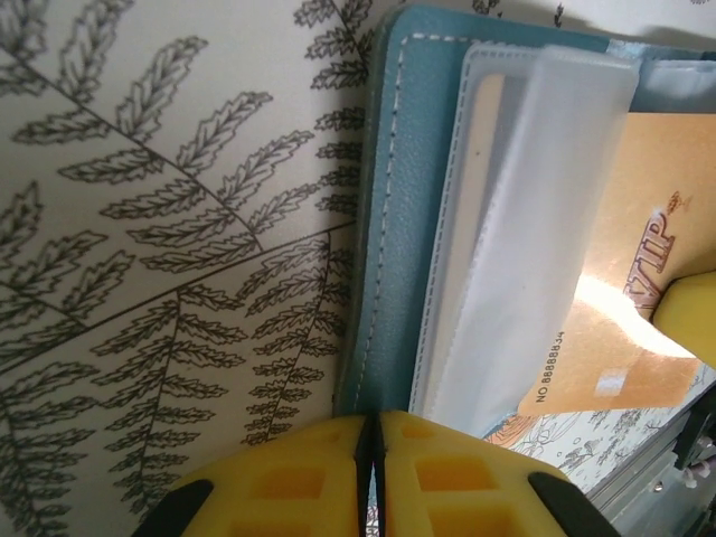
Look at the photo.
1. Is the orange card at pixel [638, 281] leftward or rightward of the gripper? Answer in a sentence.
Measured against the claw, the orange card at pixel [638, 281] lies right.
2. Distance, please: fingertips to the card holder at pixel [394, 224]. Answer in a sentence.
The gap between the jaw tips and the card holder at pixel [394, 224] is about 47mm.
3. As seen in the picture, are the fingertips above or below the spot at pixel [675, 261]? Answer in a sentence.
In the picture, the fingertips are below the spot at pixel [675, 261].
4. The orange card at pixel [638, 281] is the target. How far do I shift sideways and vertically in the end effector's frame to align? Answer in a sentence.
Aligning the claw with the orange card at pixel [638, 281] in the end effector's frame takes 69mm to the right and 21mm up.
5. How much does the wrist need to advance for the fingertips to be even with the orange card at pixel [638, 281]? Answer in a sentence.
Measured along the approach axis, the fingertips are short of the orange card at pixel [638, 281] by 29mm.
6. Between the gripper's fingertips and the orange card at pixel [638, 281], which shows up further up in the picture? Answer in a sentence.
The orange card at pixel [638, 281] is further up in the picture.
